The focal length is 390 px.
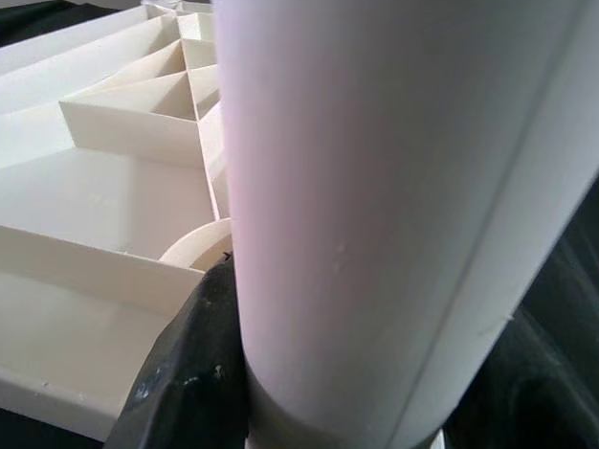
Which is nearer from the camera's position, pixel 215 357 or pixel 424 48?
pixel 424 48

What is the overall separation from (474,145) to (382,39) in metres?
0.01

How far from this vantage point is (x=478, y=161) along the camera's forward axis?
0.04m

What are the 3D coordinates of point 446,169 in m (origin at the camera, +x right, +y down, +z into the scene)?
(0.016, -0.006, 0.043)

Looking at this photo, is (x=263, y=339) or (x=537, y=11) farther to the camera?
(x=263, y=339)

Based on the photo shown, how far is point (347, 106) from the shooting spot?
0.134 feet

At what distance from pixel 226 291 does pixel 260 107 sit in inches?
1.40

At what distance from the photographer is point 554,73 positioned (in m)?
0.04

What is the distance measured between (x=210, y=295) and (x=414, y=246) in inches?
1.49

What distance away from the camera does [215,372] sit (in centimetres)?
5.7

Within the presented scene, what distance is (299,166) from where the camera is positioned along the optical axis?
0.05 meters

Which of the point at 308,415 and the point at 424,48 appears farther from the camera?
the point at 308,415

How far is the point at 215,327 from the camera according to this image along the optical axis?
2.46 inches

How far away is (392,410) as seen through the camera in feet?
0.18

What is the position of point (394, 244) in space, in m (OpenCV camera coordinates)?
(0.012, 0.003, 0.048)

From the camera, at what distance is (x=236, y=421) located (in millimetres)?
64

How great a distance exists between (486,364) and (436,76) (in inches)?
1.74

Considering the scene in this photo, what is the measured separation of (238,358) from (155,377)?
0.50 inches

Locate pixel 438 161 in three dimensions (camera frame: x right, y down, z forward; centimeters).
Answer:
(1.5, -0.7, 4.2)

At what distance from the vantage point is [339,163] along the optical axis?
0.04 metres
